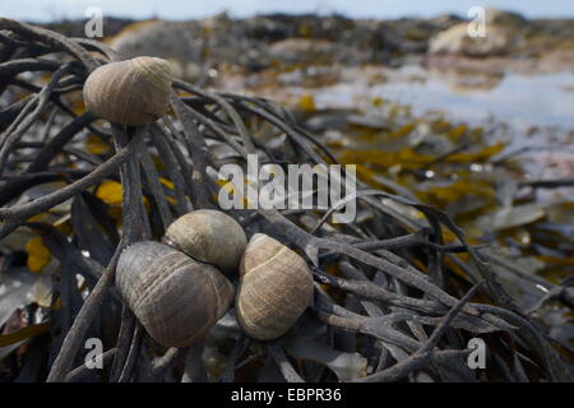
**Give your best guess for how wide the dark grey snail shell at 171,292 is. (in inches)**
roughly 0.9 inches

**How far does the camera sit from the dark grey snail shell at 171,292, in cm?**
roughly 12.8 centimeters

